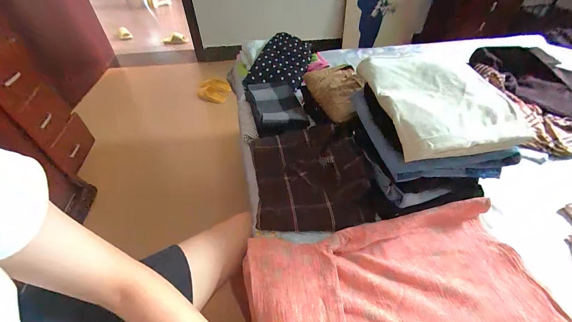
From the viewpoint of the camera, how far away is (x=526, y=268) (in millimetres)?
498

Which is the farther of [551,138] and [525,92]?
[525,92]

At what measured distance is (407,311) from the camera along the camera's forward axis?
0.444m

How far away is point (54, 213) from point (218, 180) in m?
1.905

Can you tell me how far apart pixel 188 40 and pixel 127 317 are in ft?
7.418

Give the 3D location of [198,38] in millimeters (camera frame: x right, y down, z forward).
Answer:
(-689, -969, 2057)

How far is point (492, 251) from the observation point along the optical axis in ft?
1.705

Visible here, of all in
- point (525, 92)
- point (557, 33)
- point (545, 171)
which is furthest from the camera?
point (557, 33)

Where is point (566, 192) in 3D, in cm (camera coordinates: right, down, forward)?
(65.4, 7.3, 60.8)

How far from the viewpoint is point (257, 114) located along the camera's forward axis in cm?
73.0

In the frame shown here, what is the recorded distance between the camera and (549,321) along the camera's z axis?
43.4 cm

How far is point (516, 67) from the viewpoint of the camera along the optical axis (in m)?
0.969

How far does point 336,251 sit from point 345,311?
0.340ft

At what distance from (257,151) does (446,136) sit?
0.425m

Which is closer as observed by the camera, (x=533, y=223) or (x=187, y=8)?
(x=533, y=223)

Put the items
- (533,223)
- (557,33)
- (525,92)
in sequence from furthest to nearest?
(557,33) → (525,92) → (533,223)

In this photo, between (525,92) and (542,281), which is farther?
(525,92)

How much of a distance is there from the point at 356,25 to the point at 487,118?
2211 millimetres

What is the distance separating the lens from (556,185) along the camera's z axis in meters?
0.618

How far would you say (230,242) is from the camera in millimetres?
591

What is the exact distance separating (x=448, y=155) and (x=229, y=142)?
166.7 centimetres

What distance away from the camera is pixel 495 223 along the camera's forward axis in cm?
57.4

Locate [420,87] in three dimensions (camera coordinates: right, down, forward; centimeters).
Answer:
(26.6, -14.5, 51.6)
